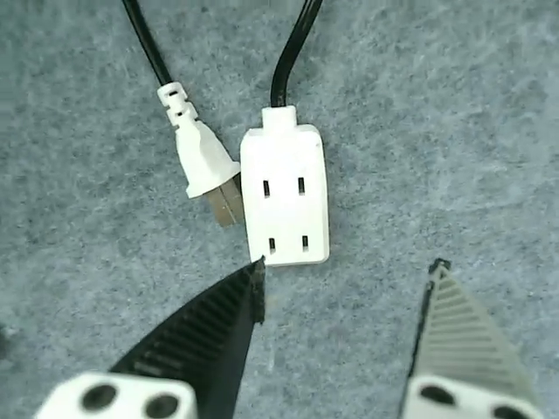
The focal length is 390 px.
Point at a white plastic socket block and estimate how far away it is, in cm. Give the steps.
Pixel: (282, 153)
Endpoints: (277, 108), (290, 264)
Size in the image = sqrt((290 - 277)^2 + (264 - 108)^2) = 157 px
True size: about 5.5 cm
Depth = focal length * true size / size in the image = 390 * 5.5 / 157 = 13.7 cm
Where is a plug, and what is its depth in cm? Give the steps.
Pixel: (208, 166)
Endpoints: (190, 102), (226, 225)
Size in the image = sqrt((226 - 190)^2 + (225 - 102)^2) = 128 px
True size: about 4.5 cm
Depth = focal length * true size / size in the image = 390 * 4.5 / 128 = 13.7 cm
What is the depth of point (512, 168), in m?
0.147
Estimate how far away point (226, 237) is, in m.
0.165
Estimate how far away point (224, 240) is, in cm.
16.6
